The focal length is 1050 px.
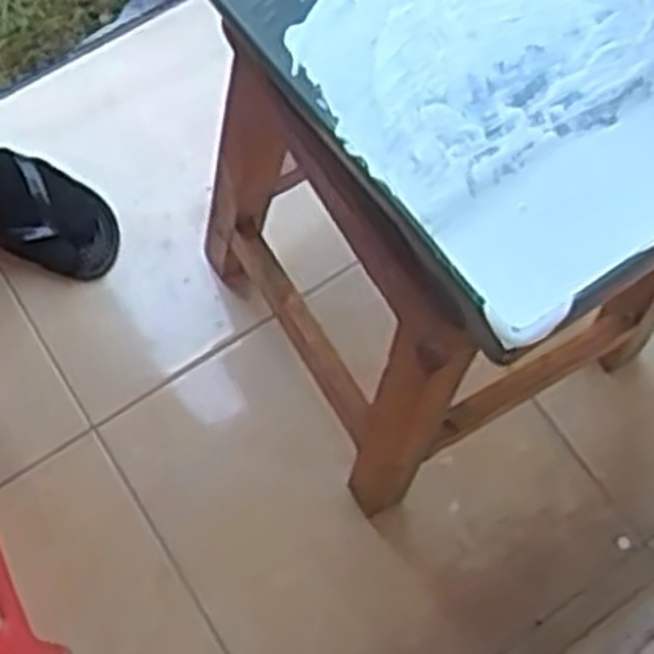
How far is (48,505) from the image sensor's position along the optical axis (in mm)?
1090

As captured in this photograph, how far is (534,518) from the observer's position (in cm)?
112.3

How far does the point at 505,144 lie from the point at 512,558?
1.842 feet

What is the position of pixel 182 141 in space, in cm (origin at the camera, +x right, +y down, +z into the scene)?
(-16.7, -21.4, 119.1)

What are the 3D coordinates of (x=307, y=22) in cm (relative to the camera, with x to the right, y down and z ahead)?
(-1.2, -20.4, 68.7)

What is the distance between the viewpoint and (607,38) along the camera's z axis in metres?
0.686

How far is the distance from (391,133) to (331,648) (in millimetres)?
613

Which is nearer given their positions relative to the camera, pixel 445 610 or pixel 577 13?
pixel 577 13

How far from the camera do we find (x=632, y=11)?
0.685m

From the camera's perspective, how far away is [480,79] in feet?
2.196

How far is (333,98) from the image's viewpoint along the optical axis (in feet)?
2.150

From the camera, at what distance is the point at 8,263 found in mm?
1151

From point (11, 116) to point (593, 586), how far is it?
33.05 inches

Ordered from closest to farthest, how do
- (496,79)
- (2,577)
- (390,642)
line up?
(496,79), (2,577), (390,642)

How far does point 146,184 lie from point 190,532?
0.397 metres

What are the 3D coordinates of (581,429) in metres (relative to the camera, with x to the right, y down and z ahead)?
(0.270, 0.107, 1.156)

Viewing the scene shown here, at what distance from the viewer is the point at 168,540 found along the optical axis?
1.089 metres

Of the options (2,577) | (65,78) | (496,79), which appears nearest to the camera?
(496,79)

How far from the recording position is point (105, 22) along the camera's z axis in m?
1.359

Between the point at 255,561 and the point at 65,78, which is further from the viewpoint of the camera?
the point at 65,78

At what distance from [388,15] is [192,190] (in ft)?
1.703

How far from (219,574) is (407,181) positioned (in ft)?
1.941

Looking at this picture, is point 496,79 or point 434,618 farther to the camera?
point 434,618
